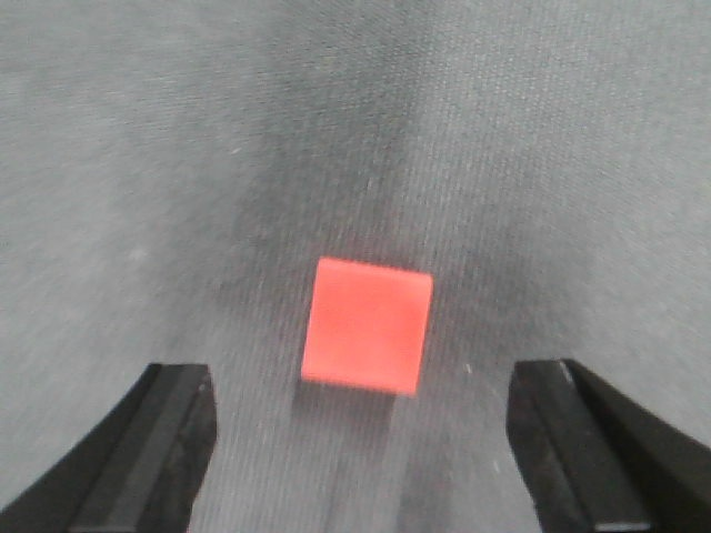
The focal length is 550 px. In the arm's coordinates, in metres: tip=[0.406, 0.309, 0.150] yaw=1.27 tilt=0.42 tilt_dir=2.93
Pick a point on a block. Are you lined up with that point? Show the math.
Block: pixel (367, 324)
Spot straight below the gripper: (358, 356)
Error right in the picture ≈ 0.002 m
Error up in the picture ≈ 0.009 m
Picture right, in the arm's axes = (cos(yaw), sin(yaw)) = (cos(1.27), sin(1.27)) = (0.296, 0.955)
Picture up, in the arm's axes = (-sin(yaw), cos(yaw)) = (-0.955, 0.296)
Move = error right × picture right + error up × picture up = 0.002 × (0.296, 0.955) + 0.009 × (-0.955, 0.296) = (-0.008, 0.005) m
New position = tip + move = (0.406, 0.309) + (-0.008, 0.005) = (0.398, 0.314) m
Length of the move = √((-0.008)² + 0.005²) = 0.009 m
Lined up (within 0.02 m)? 0.009 < 0.02, so yes
